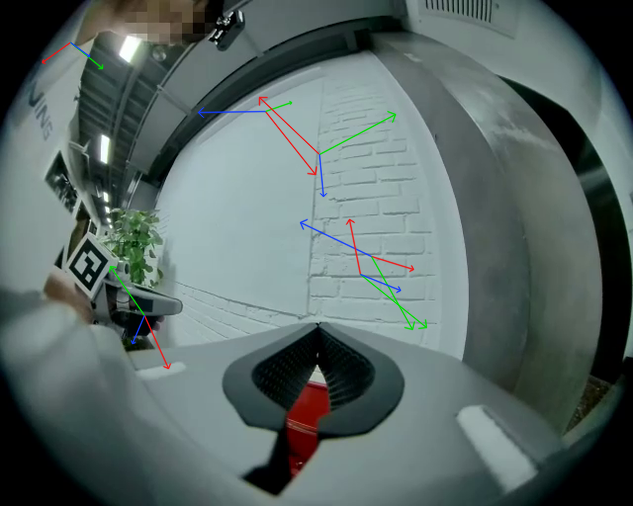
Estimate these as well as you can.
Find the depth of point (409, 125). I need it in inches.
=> 16.7 in.
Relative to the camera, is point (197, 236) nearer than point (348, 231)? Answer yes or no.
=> No.
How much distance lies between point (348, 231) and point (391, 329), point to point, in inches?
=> 12.0 in.
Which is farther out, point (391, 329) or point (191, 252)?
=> Point (191, 252).
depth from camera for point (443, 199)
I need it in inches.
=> 13.4 in.
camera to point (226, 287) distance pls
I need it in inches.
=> 23.7 in.
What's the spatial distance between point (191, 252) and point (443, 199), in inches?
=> 49.8 in.
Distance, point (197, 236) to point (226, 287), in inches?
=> 18.4 in.
